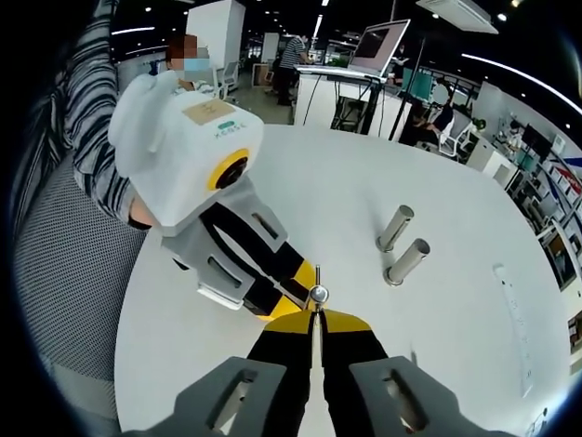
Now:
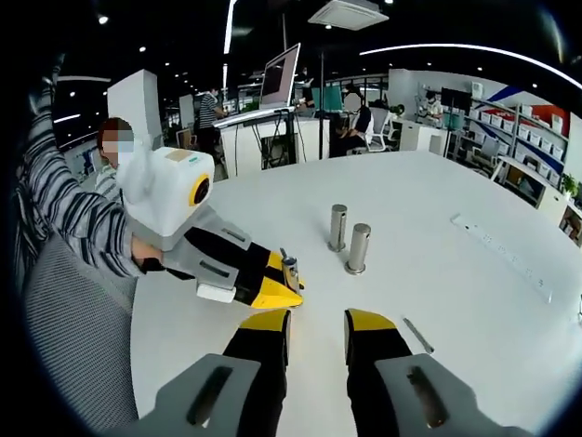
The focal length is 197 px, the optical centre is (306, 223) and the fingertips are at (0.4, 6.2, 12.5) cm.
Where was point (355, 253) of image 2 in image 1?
[401, 266]
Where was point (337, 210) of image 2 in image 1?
[403, 212]
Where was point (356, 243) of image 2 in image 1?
[408, 257]
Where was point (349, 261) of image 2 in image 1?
[390, 269]
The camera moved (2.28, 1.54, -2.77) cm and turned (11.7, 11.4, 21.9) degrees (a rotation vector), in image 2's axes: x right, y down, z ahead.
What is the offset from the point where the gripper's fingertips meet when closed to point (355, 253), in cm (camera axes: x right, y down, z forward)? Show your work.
In image 1: (401, 266)
Lens distortion: too large to triangulate
Estimated depth ≈ 22.1 cm
Right of the camera ≈ 5.7 cm
Down from the camera ≈ 3.5 cm
From the fingertips = (right, down, depth) − fingertips = (5.7, 3.5, 22.1) − (0.4, 6.2, 12.5) = (5.3, -2.7, 9.6) cm
Between the fingers? no
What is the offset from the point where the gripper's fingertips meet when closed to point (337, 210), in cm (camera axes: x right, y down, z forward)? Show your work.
In image 1: (403, 212)
Lens distortion: too large to triangulate
Estimated depth ≈ 24.0 cm
Right of the camera = (x − centre x) × depth / focal length = (337 − 306) × 24.0 / 197 = 3.8 cm
Down from the camera = (y − centre y) × depth / focal length = (210 − 223) × 24.0 / 197 = -1.6 cm
From the fingertips = (right, down, depth) − fingertips = (3.8, -1.6, 24.0) − (0.4, 6.2, 12.5) = (3.4, -7.8, 11.5) cm
Between the fingers? no
